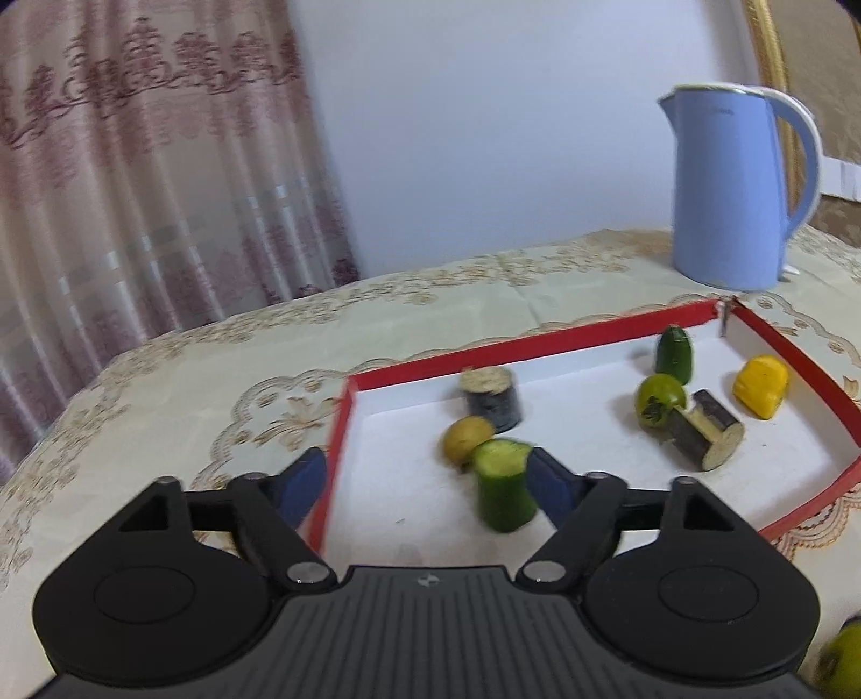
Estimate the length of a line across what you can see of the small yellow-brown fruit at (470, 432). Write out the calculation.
Real span ~ 3.2 cm
Edges: (445, 459), (484, 418)
Span in the image = sqrt((484 - 445)**2 + (459 - 418)**2) = 57 px
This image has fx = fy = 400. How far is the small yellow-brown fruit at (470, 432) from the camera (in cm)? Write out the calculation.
Distance = focal length * real span / span in the image = 400 * 3.2 / 57 = 22.5 cm
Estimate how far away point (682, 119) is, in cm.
32.0
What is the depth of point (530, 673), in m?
0.037
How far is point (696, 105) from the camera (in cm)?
29.0
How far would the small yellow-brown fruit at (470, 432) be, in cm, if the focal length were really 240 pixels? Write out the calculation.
Distance = focal length * real span / span in the image = 240 * 3.2 / 57 = 13.5 cm
